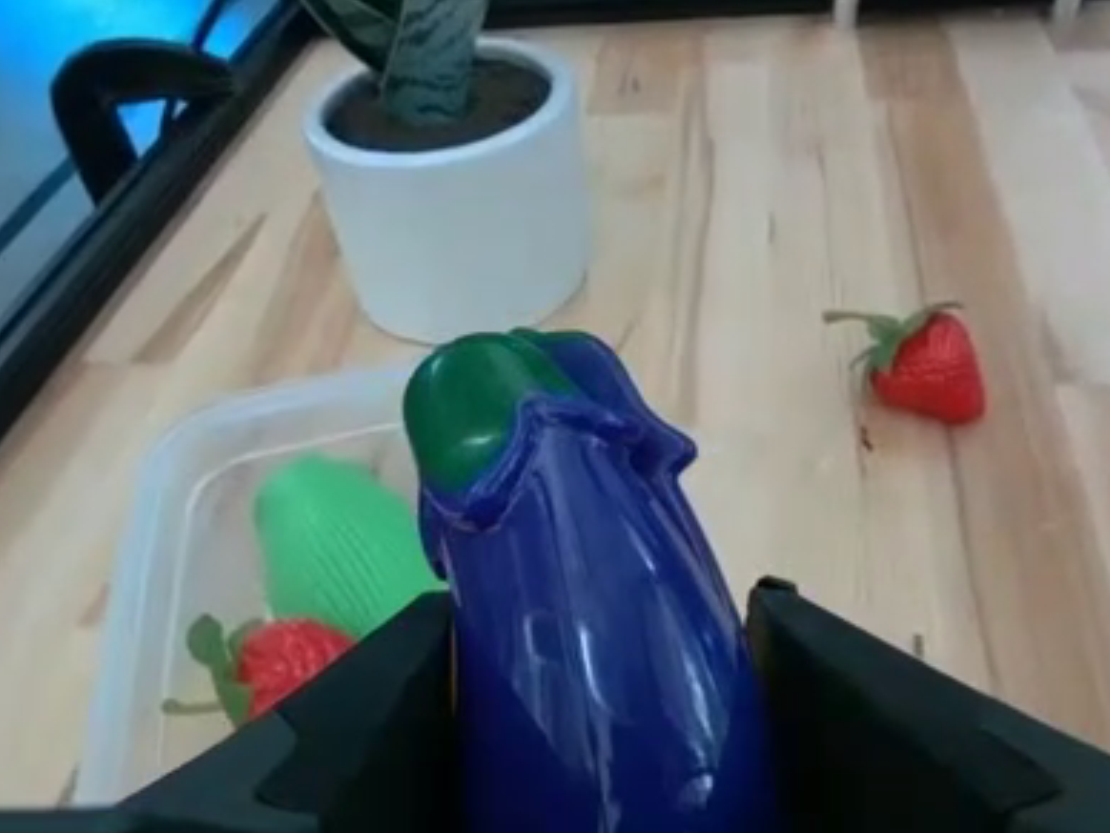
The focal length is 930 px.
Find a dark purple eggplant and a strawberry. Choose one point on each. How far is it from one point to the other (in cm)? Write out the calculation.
Dark purple eggplant: pixel (585, 656), depth ≈ 8.1 cm
Strawberry: pixel (273, 656), depth ≈ 18.8 cm
Gap in the image plane ≈ 5.9 cm
Depth gap = 18.8 − 8.1 = 10.7 cm
Total distance = √(gap in the image plane² + depth gap²) = √(5.9² + 10.7²) = 12.2 cm
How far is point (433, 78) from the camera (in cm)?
29.7
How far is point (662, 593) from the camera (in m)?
0.083
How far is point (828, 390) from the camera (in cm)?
30.5
